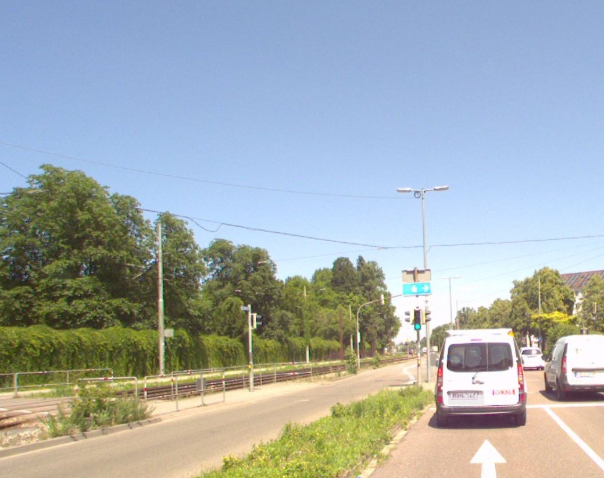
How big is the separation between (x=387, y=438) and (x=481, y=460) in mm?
2020

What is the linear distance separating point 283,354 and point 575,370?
56.8 metres

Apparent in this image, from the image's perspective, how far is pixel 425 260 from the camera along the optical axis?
25.0 metres

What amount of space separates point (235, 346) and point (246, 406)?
123ft

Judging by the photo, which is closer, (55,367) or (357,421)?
(357,421)

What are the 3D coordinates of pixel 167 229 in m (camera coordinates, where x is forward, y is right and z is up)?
(45.83, -8.79, 0.34)

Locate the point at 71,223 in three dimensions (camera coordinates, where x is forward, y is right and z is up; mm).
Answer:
(45175, -14539, 574)

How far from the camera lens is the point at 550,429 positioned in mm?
9023

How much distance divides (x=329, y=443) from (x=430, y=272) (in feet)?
52.7

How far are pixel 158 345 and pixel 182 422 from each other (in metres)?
29.3

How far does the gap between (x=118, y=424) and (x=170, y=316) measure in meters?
42.5

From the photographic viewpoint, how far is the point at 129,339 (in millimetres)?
39477

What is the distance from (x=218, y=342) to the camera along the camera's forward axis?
51.8 meters

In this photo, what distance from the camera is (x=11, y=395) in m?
28.9

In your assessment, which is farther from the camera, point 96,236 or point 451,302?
point 451,302

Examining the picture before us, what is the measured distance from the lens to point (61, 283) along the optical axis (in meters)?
46.9

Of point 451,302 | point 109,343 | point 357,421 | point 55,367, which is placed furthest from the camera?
point 451,302

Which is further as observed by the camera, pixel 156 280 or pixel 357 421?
pixel 156 280

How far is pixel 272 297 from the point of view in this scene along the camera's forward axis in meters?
69.7

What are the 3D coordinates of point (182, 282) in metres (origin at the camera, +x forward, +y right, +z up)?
(46.89, -8.22, -3.43)

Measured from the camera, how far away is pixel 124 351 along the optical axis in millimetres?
39173

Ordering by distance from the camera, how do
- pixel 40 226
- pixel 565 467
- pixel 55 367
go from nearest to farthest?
pixel 565 467 → pixel 55 367 → pixel 40 226

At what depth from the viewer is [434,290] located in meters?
22.2
